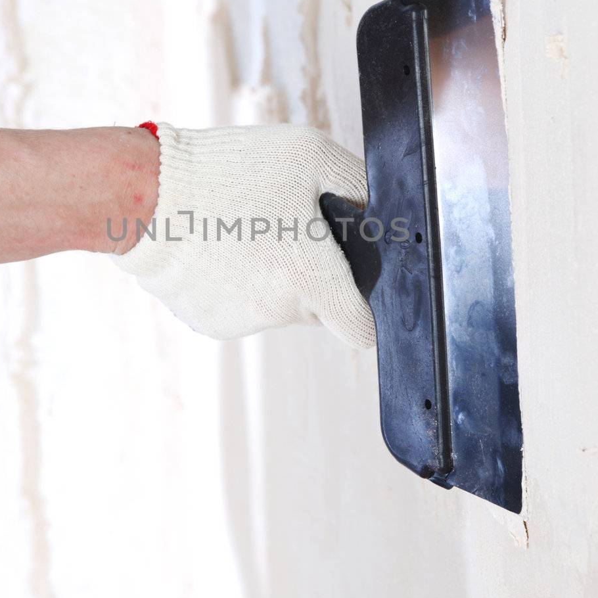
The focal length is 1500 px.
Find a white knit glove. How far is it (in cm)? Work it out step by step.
Position in the image: (264, 236)
Endpoints: (161, 161), (374, 327)
Span in pixels = sqrt((374 - 161)^2 + (327 - 161)^2) = 270 px
Actual span ≈ 13.4 cm
Distance = focal length * actual span / span in pixels = 1500 * 13.4 / 270 = 74.4 cm
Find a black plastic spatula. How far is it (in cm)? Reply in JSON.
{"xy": [439, 238], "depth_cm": 67.6}
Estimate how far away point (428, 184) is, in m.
0.674
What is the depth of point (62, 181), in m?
0.726
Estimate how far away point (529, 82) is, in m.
0.626
